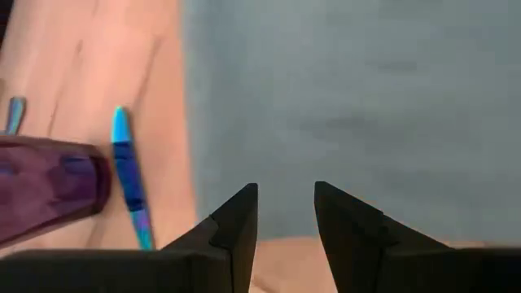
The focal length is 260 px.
Along the tool axis, the cup sits beyond the tool tip by 5 cm.
Along the tool axis, the light blue napkin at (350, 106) sits beyond the tool tip by 5 cm.
Along the tool axis, the utensil sits beyond the tool tip by 8 cm.
To line up with the light blue napkin, the gripper must shift right.
To line the gripper up with the light blue napkin in its own frame, it must move 3 cm up.
The sideways correction needed to align the end effector with the utensil is 11 cm to the left.
To bring the tool in line with the cup, nudge it left.
